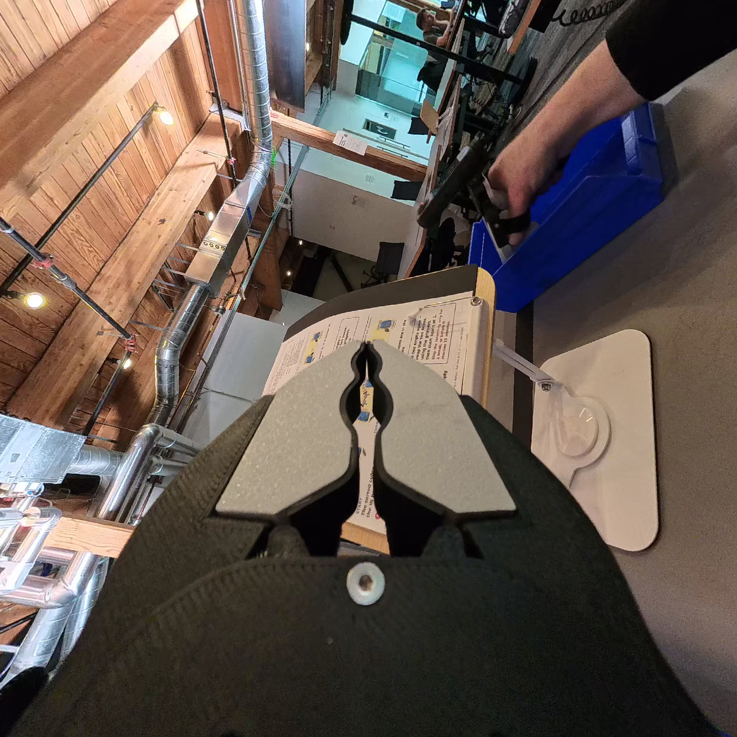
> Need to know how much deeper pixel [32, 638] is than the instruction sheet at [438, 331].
Approx. 1.88 m.
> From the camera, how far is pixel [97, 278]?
Approx. 2.85 m.
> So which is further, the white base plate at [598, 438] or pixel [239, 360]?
Pixel [239, 360].
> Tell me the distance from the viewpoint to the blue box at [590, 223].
Approx. 0.38 m.
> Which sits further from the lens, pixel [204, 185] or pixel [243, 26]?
Pixel [204, 185].
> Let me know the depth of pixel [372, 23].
Approx. 2.93 m.
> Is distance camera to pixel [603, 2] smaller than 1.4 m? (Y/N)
N.
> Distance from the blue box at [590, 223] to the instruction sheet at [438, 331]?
Approx. 0.23 m.
